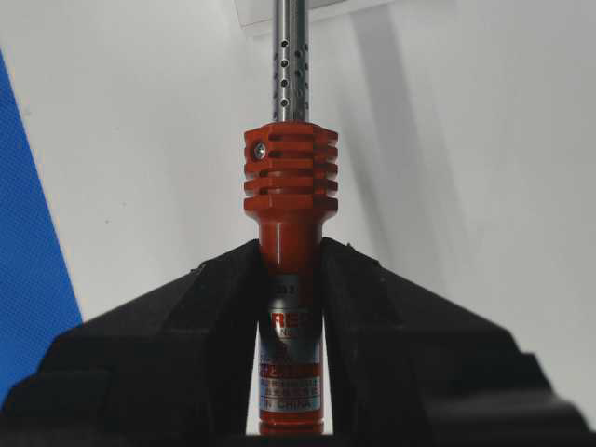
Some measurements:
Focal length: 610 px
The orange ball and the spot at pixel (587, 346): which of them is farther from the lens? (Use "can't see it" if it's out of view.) can't see it
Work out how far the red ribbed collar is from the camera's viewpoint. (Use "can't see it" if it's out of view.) Around 14.9 centimeters.
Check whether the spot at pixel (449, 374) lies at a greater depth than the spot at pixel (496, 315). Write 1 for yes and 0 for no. 0
